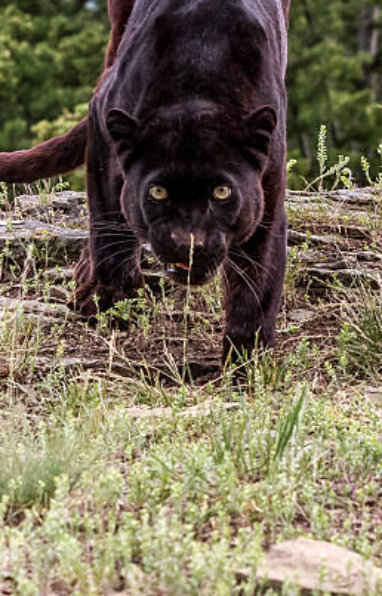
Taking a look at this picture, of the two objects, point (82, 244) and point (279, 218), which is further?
point (82, 244)

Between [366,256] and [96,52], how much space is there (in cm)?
1032

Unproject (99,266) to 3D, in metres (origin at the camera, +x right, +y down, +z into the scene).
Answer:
(-0.44, -0.15, 5.26)

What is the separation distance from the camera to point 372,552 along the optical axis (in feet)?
8.04

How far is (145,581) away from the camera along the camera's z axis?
2.38 m

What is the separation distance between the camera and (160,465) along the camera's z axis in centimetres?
304

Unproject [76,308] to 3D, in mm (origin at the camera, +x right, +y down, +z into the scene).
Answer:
(-598, 54, 5701)

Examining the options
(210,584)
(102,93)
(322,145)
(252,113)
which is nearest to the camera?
(210,584)

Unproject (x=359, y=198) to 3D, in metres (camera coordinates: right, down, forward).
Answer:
(1.13, -0.67, 7.38)

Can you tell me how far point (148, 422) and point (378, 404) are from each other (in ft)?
2.92

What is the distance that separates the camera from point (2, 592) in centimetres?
239

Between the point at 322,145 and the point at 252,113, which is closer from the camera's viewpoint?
the point at 252,113

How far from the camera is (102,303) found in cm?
545

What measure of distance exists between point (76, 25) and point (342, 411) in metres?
13.6

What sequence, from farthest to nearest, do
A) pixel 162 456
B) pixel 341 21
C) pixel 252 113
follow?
pixel 341 21
pixel 252 113
pixel 162 456

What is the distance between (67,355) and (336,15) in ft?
44.4

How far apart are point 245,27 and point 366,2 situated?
44.7 feet

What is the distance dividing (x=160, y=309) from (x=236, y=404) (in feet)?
5.10

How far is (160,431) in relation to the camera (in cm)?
364

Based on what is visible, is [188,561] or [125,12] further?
[125,12]

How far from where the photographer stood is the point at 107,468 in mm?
3199

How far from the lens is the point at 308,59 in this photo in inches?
636

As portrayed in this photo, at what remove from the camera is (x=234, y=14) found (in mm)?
4257
